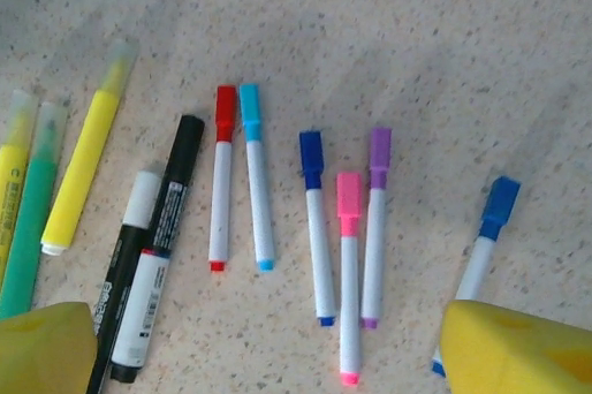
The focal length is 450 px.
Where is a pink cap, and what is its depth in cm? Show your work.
Position in the image: (348, 180)
Edges: (349, 172), (349, 235)
Size in pixels = 235 - 172 = 63 px
Physical size ≈ 3.4 cm
Distance from the camera = focal length · physical size / size in pixels = 450 · 3.4 / 63 = 24.3 cm
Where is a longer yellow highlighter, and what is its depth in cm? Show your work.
Position in the image: (65, 216)
Edges: (51, 255), (125, 43)
Size in pixels = √((125 - 51)² + (255 - 43)²) = 225 px
Physical size ≈ 13.6 cm
Distance from the camera = focal length · physical size / size in pixels = 450 · 13.6 / 225 = 27.2 cm
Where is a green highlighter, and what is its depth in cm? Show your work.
Position in the image: (19, 285)
Edges: (19, 210), (47, 215)
Size in pixels = √((47 - 19)² + (215 - 210)²) = 28 px
Physical size ≈ 1.6 cm
Distance from the camera = focal length · physical size / size in pixels = 450 · 1.6 / 28 = 25.7 cm
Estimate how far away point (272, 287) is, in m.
0.243
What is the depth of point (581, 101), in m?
0.260
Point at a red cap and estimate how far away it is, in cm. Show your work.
Position in the image: (226, 91)
Edges: (223, 140), (227, 85)
Size in pixels = √((227 - 223)² + (140 - 85)²) = 55 px
Physical size ≈ 3.3 cm
Distance from the camera = focal length · physical size / size in pixels = 450 · 3.3 / 55 = 27.0 cm
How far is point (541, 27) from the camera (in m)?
0.276
